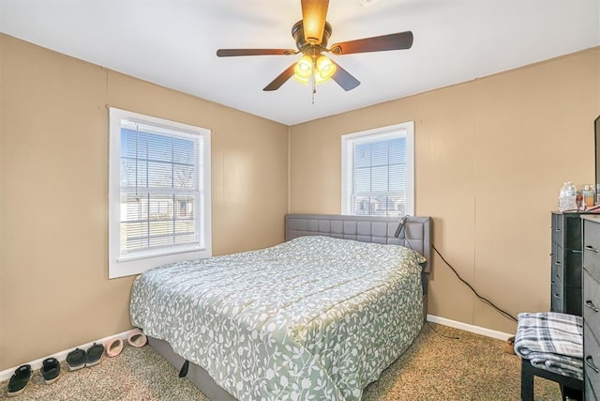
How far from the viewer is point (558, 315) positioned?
69.7 inches

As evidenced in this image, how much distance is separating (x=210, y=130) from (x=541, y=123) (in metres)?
3.30

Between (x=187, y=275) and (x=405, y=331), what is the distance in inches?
74.2

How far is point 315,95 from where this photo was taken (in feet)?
10.4

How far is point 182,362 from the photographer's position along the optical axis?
2068 millimetres

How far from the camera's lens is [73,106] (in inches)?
91.6

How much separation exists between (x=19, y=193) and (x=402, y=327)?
313 cm

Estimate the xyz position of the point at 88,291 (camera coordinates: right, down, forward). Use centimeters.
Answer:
(-184, 79, 240)

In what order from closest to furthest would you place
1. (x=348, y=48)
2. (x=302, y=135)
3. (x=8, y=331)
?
(x=348, y=48) < (x=8, y=331) < (x=302, y=135)

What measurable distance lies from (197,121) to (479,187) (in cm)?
308

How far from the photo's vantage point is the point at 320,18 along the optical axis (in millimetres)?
1469

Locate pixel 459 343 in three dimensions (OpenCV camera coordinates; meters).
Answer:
(1.45, 1.29, 2.50)

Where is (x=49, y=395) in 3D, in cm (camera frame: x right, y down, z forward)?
(-167, 130, 184)

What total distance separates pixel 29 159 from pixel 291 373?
2451 millimetres

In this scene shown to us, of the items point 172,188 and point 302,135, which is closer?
point 172,188

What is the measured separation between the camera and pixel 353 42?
64.9 inches

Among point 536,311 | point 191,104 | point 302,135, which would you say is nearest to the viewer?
point 536,311

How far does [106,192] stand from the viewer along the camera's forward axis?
249cm

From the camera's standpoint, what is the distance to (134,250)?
8.87ft

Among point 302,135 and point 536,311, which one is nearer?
point 536,311

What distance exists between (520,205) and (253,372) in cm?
259

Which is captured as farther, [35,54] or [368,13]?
[35,54]

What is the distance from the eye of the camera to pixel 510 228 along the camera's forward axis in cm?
253
